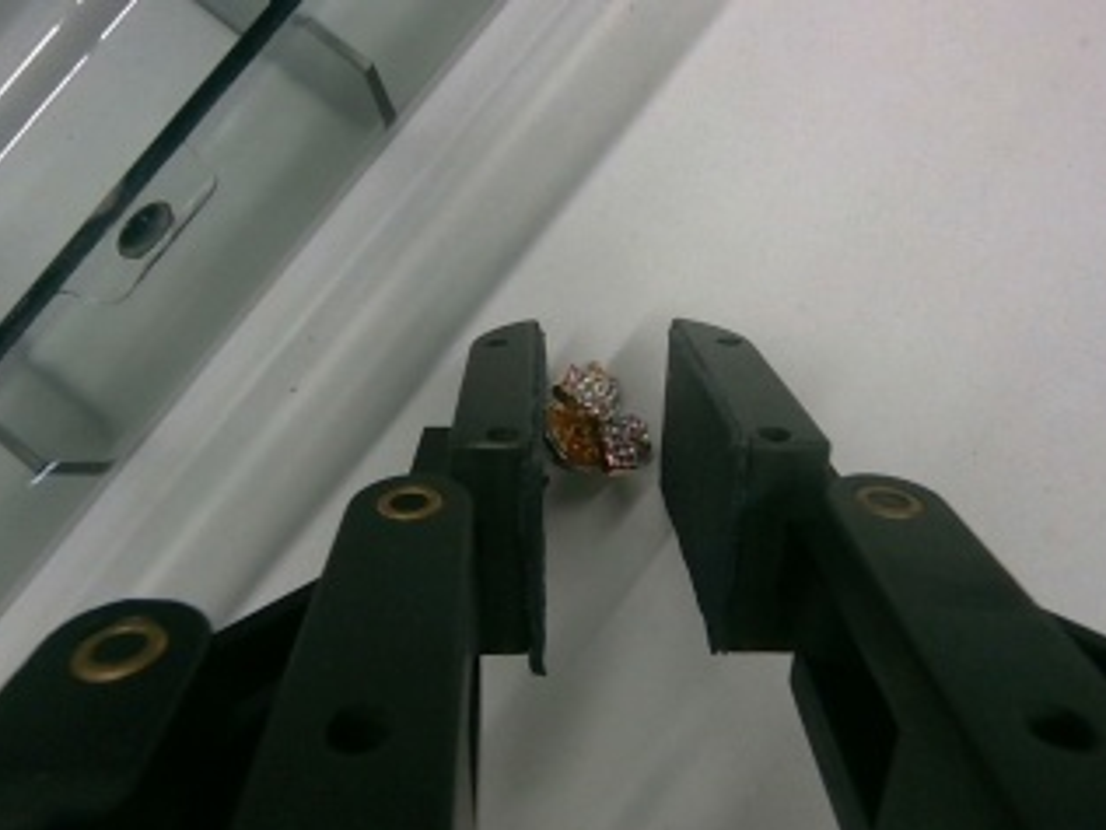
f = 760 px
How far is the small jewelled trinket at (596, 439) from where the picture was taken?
approximately 10 cm
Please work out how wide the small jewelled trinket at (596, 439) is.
approximately 1 cm
